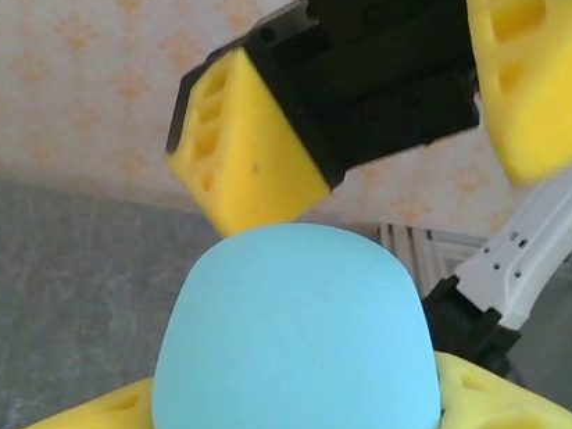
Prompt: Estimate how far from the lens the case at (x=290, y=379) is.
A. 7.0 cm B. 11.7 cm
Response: A

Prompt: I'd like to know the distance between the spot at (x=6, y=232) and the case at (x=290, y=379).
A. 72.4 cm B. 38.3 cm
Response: A

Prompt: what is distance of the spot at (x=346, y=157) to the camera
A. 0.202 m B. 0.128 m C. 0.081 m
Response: A

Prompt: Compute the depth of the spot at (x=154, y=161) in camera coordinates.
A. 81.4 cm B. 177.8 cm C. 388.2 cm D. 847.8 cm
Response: A

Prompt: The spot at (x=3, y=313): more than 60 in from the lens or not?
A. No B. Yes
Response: A

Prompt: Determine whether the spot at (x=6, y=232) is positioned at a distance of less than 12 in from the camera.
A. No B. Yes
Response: A

